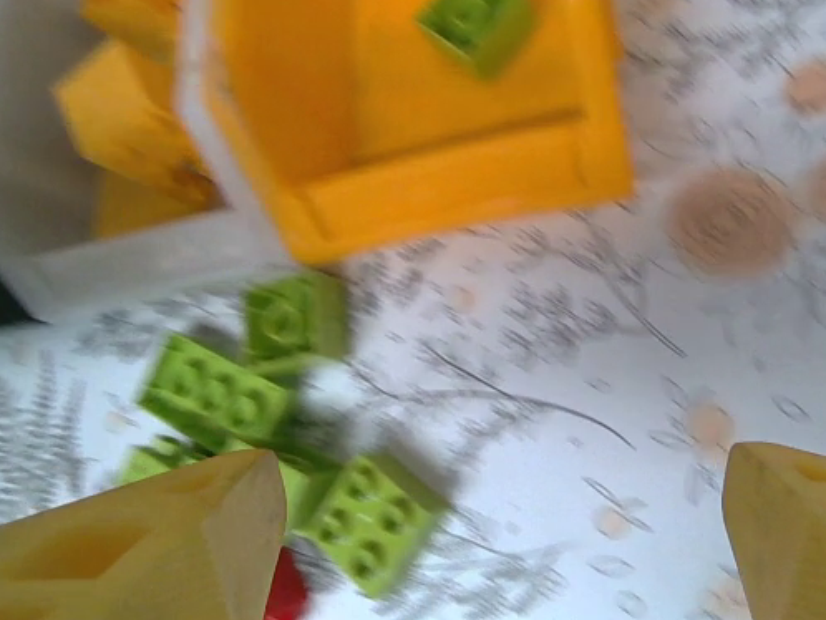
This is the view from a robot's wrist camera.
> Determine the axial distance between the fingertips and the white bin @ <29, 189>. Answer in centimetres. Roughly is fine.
17 cm
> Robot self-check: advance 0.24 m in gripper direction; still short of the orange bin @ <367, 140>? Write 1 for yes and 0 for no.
0
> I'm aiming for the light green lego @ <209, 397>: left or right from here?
left
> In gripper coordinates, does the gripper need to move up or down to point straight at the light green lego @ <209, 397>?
down
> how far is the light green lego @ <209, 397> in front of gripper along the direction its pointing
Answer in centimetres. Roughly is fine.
13 cm
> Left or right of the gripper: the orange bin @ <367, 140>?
left
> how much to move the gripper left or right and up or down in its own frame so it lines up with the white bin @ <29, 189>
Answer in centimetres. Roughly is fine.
left: 18 cm, then down: 2 cm
